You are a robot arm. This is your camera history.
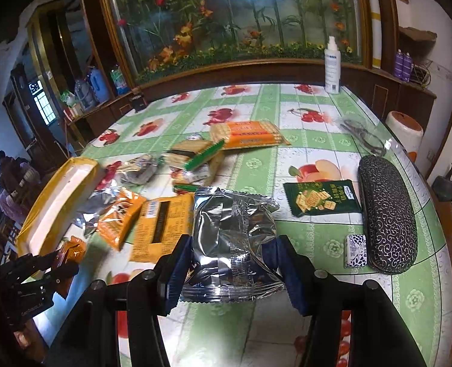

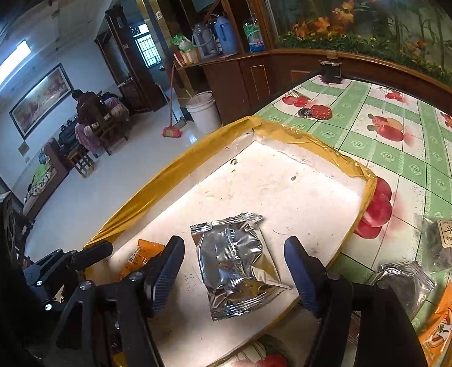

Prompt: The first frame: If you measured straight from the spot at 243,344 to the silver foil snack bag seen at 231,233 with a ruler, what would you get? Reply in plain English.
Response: The vector from the spot at 243,344 to the silver foil snack bag seen at 231,233 has a length of 4.1 inches.

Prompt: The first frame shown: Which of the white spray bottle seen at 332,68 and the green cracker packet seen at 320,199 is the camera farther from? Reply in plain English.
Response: Seen from the camera, of the white spray bottle seen at 332,68 and the green cracker packet seen at 320,199 the further one is the white spray bottle.

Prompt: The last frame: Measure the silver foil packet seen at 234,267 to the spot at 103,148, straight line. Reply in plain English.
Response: The estimated distance from the spot at 103,148 to the silver foil packet seen at 234,267 is 135.6 inches.

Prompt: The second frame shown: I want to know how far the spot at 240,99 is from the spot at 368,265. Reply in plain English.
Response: The distance from the spot at 240,99 to the spot at 368,265 is 58.9 inches.

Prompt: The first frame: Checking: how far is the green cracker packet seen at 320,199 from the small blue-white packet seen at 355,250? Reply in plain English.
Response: The distance separating the green cracker packet seen at 320,199 and the small blue-white packet seen at 355,250 is roughly 2.9 inches.

